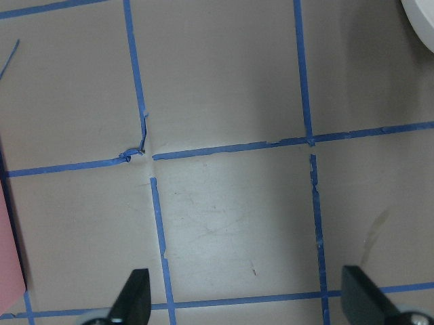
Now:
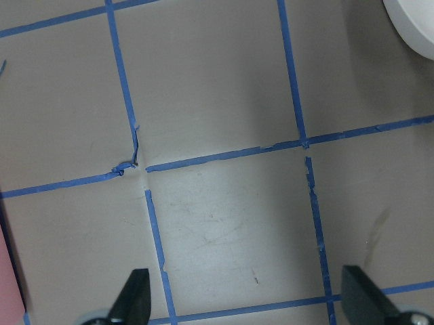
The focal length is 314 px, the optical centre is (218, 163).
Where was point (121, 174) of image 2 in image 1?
[128, 160]
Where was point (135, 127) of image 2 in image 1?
[144, 115]
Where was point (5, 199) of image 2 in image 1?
[11, 178]
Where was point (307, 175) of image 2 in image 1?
[311, 172]
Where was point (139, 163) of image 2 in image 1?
[146, 150]
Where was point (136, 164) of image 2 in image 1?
[143, 152]
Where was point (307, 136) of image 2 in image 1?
[313, 134]
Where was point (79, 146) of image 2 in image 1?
[88, 130]
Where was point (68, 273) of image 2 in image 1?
[69, 254]
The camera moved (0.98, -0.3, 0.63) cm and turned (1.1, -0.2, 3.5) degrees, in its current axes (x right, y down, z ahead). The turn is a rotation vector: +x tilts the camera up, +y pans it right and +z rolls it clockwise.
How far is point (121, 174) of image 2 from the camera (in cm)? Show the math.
Same point in image 1: (128, 160)
Lens distortion: small
Without the rotation = (128, 160) rotated by (-1.1, 0.2, -3.5) degrees = (129, 171)
Parallax in x = 129 - 121 = 8 px, too small to triangulate
Depth by eye ≈ 46.6 cm
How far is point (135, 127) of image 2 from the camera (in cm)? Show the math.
Same point in image 1: (144, 115)
Lens distortion: small
Without the rotation = (144, 115) rotated by (-1.1, 0.2, -3.5) degrees = (143, 126)
Parallax in x = 143 - 135 = 8 px, too small to triangulate
Depth by eye ≈ 46.1 cm
